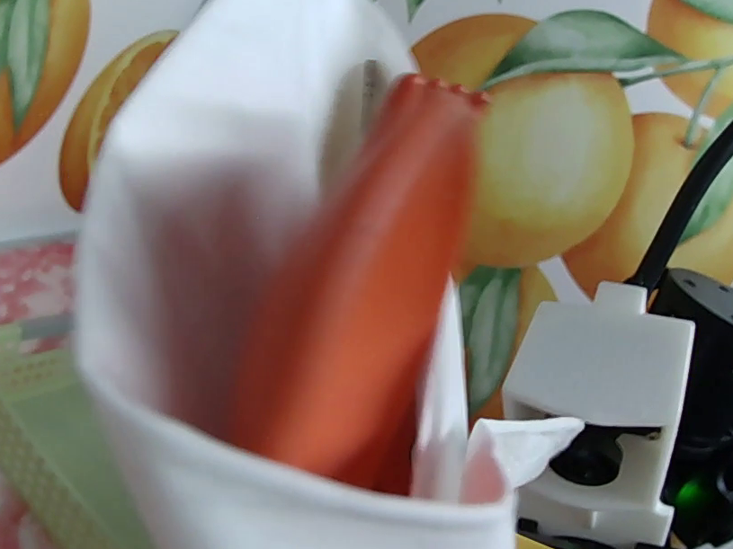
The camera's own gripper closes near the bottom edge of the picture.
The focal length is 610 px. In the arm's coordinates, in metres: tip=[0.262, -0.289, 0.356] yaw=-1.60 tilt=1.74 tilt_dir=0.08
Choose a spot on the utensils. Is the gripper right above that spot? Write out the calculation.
Utensils: at (357, 293)
Spot straight below the gripper: below the image
Gap right in the image ≈ -0.027 m
Gap up in the image ≈ -0.020 m (measured in the arm's xy plane; from this camera angle, the point appears above the landing spot)
Image right, in the arm's axes = (cos(yaw), sin(yaw)) = (cos(-1.60), sin(-1.60)) = (-0.029, -1.000)
Image up, in the arm's axes = (-sin(yaw), cos(yaw)) = (1.000, -0.029)
Move = gap right × image right + gap up × image up = -0.027 × (-0.029, -1.000) + (-0.020) × (1.000, -0.029) = (-0.019, 0.028) m
New position = tip + move = (0.262, -0.289) + (-0.019, 0.028) = (0.243, -0.261) m
Length of the move = √((-0.019)² + 0.028²) = 0.034 m
Lined up (within 0.02 m)? 0.034 ≥ 0.02, so no
